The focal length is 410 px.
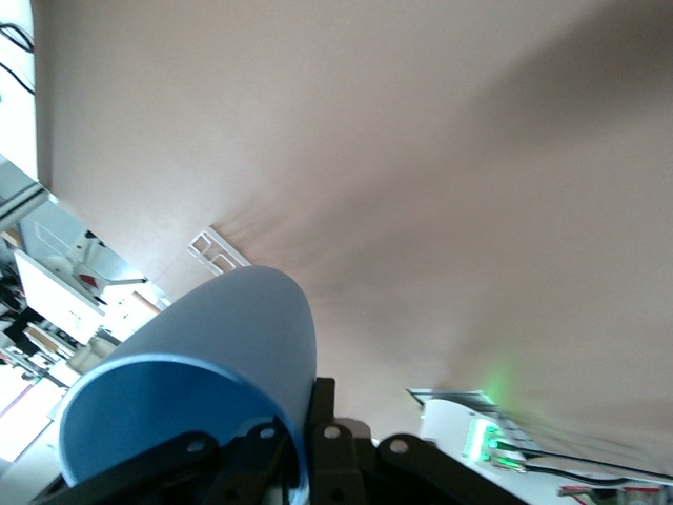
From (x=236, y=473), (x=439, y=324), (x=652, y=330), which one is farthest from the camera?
(x=439, y=324)

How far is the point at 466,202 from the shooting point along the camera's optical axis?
1.516 feet

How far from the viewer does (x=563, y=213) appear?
0.414 metres

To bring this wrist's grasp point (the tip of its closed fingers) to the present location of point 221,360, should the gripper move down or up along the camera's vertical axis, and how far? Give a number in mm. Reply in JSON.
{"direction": "up", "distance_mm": 31}

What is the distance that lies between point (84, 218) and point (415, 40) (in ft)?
3.553

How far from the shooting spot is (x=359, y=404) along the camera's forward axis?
1126mm

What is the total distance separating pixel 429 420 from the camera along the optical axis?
0.835 metres

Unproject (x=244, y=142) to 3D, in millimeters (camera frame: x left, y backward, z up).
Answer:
(133, -571, 157)

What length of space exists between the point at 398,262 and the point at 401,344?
236 mm

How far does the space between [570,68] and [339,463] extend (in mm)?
349

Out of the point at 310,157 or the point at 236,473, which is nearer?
the point at 236,473

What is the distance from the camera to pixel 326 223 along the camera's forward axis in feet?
2.022

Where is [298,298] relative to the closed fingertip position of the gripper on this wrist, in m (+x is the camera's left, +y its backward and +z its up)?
(0.007, -0.017, 0.040)

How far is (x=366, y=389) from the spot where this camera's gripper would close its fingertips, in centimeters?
90.7

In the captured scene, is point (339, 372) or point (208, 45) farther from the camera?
point (339, 372)

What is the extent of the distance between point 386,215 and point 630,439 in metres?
0.538

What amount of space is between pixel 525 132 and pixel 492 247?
15.9 cm

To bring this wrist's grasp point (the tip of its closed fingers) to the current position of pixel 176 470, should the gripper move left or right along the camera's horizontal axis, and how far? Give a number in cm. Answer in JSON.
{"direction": "left", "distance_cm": 3.0}

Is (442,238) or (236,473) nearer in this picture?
(236,473)

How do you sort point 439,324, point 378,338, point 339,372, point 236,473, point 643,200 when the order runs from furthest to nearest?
point 339,372 > point 378,338 > point 439,324 > point 643,200 > point 236,473

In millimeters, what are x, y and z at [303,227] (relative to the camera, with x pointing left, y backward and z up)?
(57, -652, 42)

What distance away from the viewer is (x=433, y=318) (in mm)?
658

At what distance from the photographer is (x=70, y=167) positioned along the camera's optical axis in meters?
0.916

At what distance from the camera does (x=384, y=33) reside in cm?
37.0

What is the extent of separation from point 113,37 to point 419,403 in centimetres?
88.7

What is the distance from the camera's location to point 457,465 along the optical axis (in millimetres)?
102

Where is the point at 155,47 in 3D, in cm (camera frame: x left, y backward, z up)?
(23.8, -52.2, 26.7)
